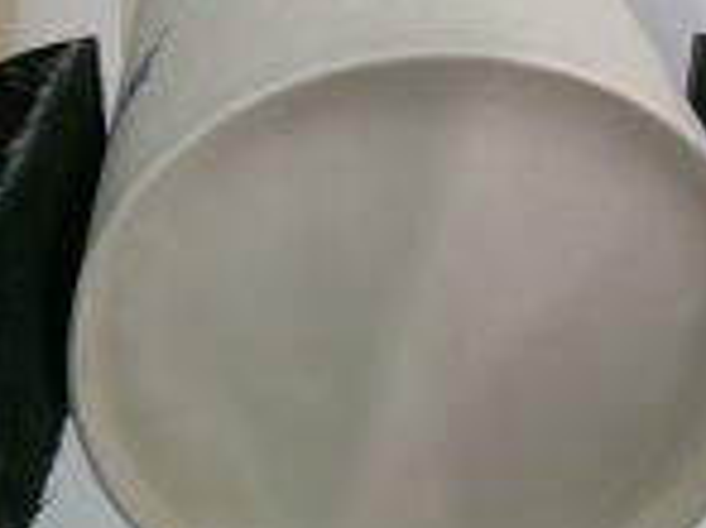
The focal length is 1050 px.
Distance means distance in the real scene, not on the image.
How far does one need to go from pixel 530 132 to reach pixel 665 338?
0.064 ft

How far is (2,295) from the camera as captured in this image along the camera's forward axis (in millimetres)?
74

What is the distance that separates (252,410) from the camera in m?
0.080

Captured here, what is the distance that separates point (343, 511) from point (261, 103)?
3.6cm

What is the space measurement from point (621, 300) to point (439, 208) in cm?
1.5

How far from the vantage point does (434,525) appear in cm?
8.6

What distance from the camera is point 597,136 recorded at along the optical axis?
0.069 metres

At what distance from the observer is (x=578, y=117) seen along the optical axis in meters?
0.068

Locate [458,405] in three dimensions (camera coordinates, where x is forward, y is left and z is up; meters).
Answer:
(0.080, -0.008, -0.010)

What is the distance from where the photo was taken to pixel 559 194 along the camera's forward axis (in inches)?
2.79

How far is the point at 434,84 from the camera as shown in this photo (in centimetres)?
6.7

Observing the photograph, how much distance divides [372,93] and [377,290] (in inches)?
0.58

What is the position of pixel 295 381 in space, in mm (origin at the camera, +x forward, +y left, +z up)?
(78, 4, -9)

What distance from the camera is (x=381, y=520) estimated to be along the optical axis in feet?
0.282

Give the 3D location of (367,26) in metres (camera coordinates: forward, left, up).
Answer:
(0.069, -0.001, 0.016)

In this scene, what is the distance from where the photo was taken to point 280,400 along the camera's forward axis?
0.079 meters

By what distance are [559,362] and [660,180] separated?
0.016 metres
